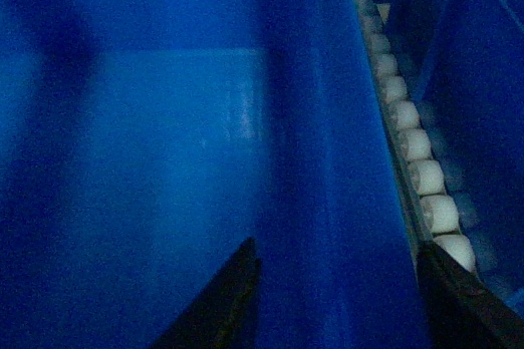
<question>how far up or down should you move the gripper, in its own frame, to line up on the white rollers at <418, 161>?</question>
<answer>Down: 0.104 m.</answer>
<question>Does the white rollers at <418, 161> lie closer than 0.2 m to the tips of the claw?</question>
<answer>No.</answer>
